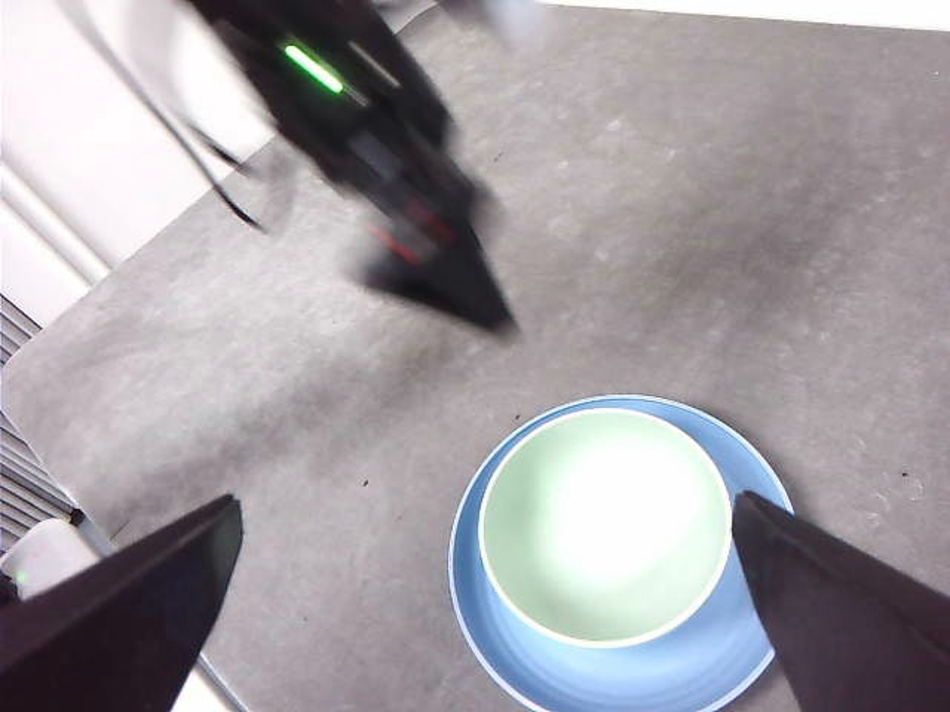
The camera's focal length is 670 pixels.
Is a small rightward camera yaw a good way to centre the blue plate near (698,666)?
yes
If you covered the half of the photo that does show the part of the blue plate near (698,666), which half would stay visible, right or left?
left
